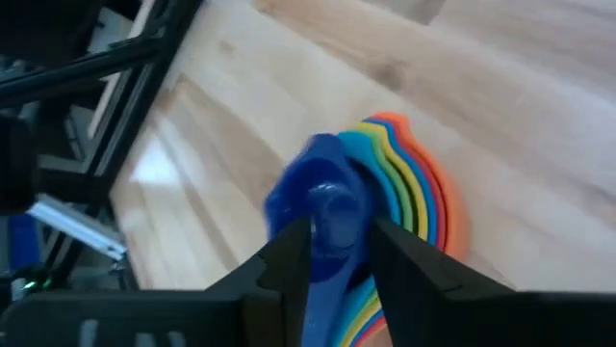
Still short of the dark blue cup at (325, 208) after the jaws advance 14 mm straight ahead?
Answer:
yes
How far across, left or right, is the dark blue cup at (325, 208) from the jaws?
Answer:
left: 5 mm
